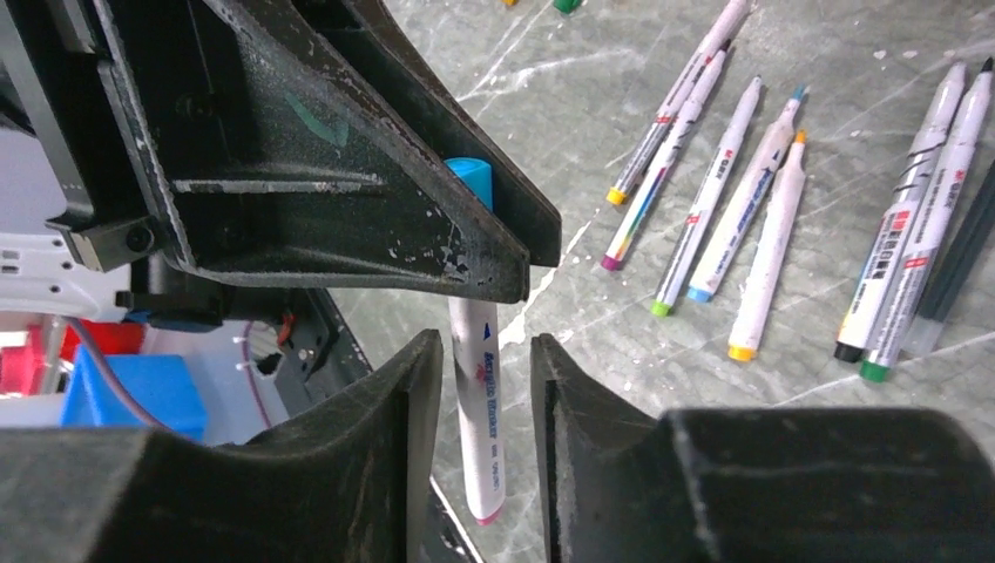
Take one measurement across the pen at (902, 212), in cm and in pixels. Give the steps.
Physical span: about 12.8 cm
Edges: (845, 360), (960, 62)
Apparent span = sqrt((960 - 845)^2 + (360 - 62)^2) = 319 px
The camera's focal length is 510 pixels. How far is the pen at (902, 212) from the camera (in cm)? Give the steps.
Distance = focal length * physical span / apparent span = 510 * 12.8 / 319 = 20.5 cm
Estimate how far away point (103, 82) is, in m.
0.104
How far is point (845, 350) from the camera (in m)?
0.217
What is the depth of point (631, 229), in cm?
28.4
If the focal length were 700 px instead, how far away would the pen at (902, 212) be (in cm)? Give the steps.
Distance = focal length * physical span / apparent span = 700 * 12.8 / 319 = 28.1 cm
